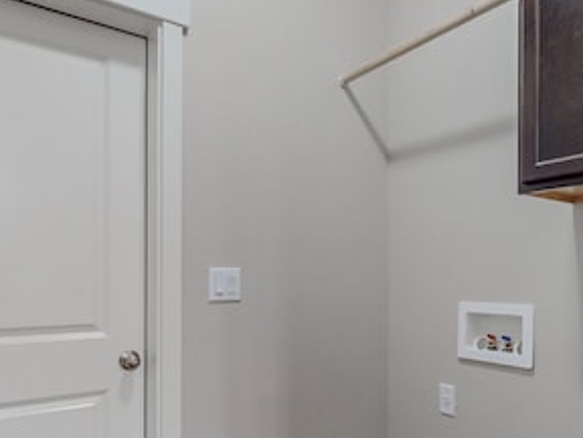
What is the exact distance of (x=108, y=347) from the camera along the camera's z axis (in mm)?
1642

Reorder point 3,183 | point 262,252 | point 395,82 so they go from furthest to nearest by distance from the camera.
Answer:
point 395,82 → point 262,252 → point 3,183

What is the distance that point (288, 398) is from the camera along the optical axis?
1.87m

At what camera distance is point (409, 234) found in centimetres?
210

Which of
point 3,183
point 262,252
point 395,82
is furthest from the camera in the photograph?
point 395,82

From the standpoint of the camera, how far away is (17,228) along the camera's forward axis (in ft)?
5.04

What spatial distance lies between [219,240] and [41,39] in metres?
0.78

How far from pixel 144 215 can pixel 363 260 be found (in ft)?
2.89

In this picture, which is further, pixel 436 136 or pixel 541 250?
pixel 436 136

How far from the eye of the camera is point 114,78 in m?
1.74

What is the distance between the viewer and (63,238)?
1603mm

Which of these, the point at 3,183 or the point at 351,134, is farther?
the point at 351,134

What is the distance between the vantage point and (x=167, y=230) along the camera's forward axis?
5.45 feet

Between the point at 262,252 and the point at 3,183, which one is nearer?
the point at 3,183

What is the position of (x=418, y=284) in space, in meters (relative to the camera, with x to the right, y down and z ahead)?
(0.52, 0.27, 2.04)

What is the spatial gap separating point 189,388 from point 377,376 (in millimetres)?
840

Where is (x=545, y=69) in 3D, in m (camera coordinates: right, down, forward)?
(0.65, -0.37, 1.32)

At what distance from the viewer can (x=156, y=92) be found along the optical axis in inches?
67.7

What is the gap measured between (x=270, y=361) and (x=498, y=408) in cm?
82

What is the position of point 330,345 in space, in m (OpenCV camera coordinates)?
(0.16, 0.51, 1.99)

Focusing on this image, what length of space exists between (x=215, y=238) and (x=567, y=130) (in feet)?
3.61

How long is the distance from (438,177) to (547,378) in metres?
0.83

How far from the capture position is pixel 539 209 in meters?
1.61
